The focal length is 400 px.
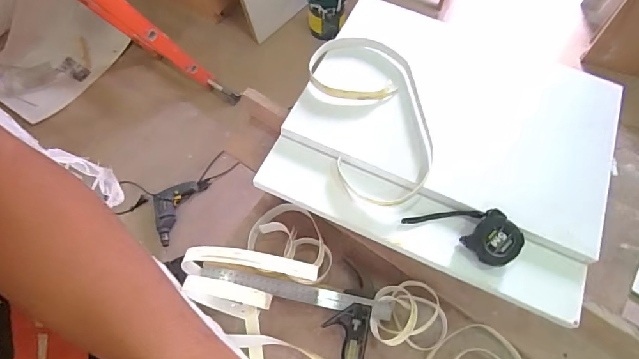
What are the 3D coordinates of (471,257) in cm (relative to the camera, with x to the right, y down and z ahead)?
(21.7, 11.2, 57.5)

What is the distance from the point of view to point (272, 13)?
2.017m

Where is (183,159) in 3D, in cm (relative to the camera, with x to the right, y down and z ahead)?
(-55.2, -8.1, 162.6)

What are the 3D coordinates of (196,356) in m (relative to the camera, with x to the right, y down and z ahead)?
(-0.074, 0.107, 0.243)

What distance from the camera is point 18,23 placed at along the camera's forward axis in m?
1.762

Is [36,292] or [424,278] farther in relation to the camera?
[424,278]

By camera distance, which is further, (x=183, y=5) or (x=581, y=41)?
(x=183, y=5)

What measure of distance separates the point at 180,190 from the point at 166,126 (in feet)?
1.106

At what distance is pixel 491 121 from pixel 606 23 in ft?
4.444

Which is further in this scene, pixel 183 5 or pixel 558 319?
pixel 183 5

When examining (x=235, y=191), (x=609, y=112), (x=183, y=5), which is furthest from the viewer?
(x=183, y=5)

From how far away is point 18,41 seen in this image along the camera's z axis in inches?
70.29

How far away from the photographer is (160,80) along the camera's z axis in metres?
1.734

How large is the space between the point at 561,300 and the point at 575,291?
2.4 centimetres

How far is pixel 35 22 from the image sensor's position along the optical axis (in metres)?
1.758

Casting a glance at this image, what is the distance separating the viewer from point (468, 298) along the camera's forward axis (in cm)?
64.5

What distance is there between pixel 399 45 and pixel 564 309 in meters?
0.532

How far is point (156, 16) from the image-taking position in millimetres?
2160

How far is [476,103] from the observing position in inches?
30.19

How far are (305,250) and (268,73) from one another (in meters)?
1.628

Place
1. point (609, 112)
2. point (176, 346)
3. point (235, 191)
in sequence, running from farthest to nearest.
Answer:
point (235, 191), point (609, 112), point (176, 346)

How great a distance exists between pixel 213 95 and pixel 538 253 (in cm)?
142.1

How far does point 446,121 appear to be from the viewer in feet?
2.626
